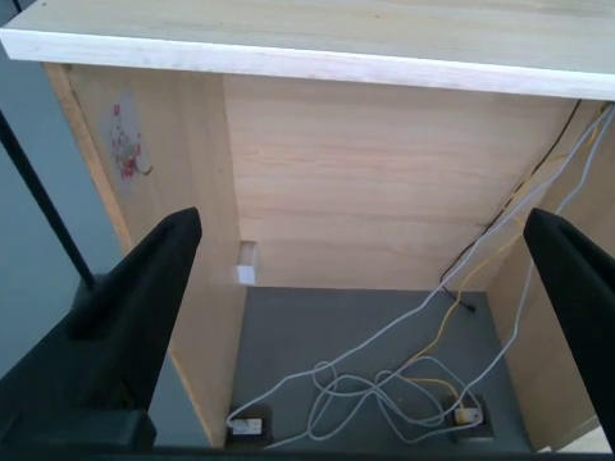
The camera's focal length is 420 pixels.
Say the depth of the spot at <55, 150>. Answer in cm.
151.6 centimeters.
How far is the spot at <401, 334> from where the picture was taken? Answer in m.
1.199 meters.
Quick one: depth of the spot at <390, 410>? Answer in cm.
107.4 centimeters.
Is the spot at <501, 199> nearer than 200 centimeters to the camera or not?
Yes.
